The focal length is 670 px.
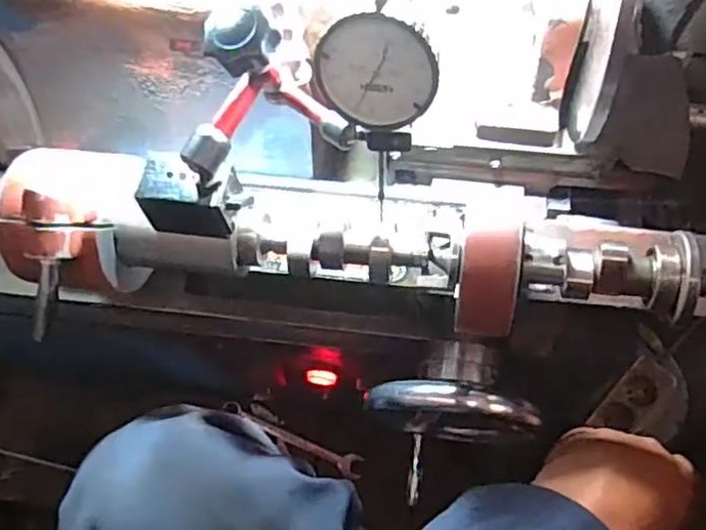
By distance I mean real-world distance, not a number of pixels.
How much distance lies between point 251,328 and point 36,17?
0.29m

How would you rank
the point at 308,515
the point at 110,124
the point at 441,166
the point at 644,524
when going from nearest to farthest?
the point at 644,524
the point at 308,515
the point at 441,166
the point at 110,124

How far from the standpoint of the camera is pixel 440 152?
0.53 m

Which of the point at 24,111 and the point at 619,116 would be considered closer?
the point at 619,116

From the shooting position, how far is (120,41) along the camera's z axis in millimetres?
507

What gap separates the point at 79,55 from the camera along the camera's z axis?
20.73 inches

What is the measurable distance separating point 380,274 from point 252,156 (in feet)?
0.77

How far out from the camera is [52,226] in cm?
36.2

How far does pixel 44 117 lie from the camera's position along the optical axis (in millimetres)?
588

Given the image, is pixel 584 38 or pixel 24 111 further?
pixel 24 111

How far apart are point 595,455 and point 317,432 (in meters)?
0.58

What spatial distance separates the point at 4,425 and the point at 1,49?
70.1cm

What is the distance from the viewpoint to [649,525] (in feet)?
1.19

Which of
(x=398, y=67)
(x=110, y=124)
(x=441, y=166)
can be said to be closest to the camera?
(x=398, y=67)

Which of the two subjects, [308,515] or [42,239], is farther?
[308,515]

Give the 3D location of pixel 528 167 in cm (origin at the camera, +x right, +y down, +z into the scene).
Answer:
(14.0, -7.8, 52.6)

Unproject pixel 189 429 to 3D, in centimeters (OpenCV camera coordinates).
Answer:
(-10.0, 10.0, 41.6)

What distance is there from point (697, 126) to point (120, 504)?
486 mm

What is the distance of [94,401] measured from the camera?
107.0 cm

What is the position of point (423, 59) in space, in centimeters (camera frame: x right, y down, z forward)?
(3.1, -8.8, 28.6)

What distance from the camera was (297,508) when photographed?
40.4cm

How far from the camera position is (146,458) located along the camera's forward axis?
391mm

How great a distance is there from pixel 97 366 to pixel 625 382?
2.515ft
